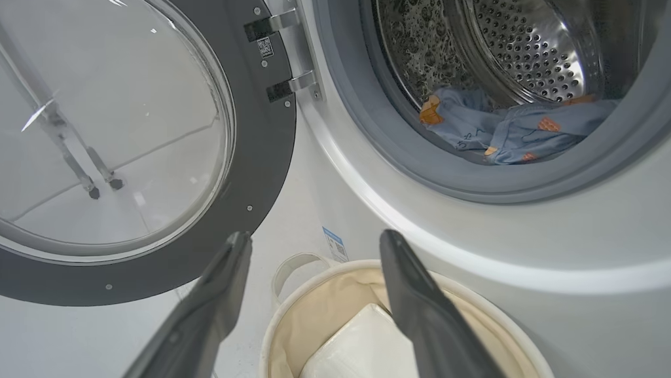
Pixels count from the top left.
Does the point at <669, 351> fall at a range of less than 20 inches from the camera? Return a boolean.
True

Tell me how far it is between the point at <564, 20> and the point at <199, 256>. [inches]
Approx. 25.3 inches

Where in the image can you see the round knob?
Not in view

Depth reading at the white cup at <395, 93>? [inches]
Not visible

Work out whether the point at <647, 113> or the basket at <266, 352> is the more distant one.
The basket at <266, 352>

